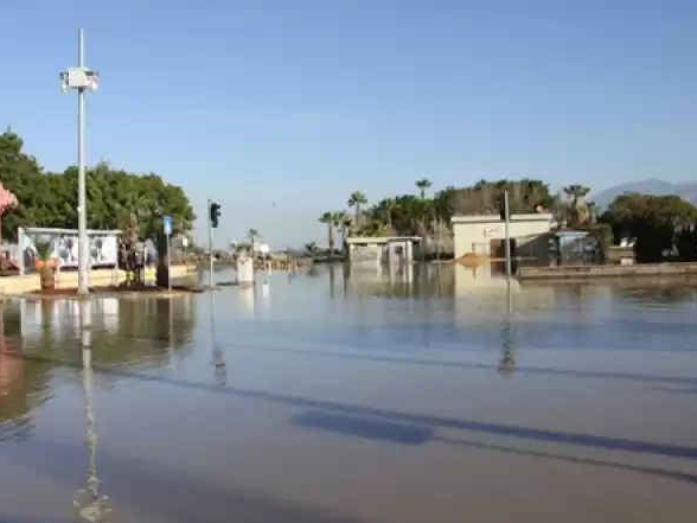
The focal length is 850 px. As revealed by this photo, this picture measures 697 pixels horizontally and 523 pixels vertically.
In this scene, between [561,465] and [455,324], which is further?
[455,324]

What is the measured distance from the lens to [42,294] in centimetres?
3285

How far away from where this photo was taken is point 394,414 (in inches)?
377

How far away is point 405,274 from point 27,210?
82.0 ft

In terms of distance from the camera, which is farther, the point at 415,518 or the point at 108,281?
the point at 108,281

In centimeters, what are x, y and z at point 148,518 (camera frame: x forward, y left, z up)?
(608, 142, -183)

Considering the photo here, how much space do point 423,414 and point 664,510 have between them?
3725mm

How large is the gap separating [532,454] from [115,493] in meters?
3.61

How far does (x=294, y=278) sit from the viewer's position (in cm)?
5326

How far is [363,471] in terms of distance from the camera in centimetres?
726

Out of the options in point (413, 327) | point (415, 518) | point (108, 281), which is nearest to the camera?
point (415, 518)

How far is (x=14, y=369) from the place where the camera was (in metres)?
13.4

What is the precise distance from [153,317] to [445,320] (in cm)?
808

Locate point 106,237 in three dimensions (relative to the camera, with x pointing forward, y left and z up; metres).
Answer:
(51.35, 14.67, 1.44)

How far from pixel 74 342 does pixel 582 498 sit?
42.4 feet

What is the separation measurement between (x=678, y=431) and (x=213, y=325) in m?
13.7

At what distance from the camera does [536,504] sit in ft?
20.6

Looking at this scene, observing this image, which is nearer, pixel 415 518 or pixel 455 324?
pixel 415 518

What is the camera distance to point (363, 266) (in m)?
74.7

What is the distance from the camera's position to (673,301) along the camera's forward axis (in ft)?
81.6

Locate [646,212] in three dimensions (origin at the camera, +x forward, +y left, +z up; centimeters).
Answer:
(6431, -2244, 367)

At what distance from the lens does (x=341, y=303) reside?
27808 millimetres

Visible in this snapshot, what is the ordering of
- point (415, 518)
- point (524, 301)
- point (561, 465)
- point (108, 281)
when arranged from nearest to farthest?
point (415, 518) < point (561, 465) < point (524, 301) < point (108, 281)
